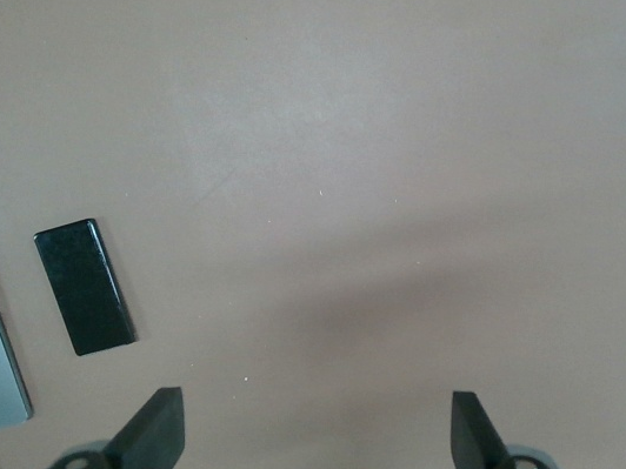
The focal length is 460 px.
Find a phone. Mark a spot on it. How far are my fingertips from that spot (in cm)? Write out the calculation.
Where the fingertips would meet: pixel (322, 401), depth ~ 16.4 cm
Phone: pixel (71, 248), depth ~ 53.6 cm
Forward = object depth - fingertip depth = 53.6 - 16.4 = 37.2 cm
Right of the fingertips ~ -32.3 cm
Down from the fingertips ~ -4.4 cm
Distance = sqrt(forward**2 + right**2 + down**2) = sqrt(37.2**2 + (-32.3)**2 + (-4.4)**2) = 49.5 cm
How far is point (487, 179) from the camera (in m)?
0.544
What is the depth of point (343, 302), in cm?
55.8
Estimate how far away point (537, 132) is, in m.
0.538
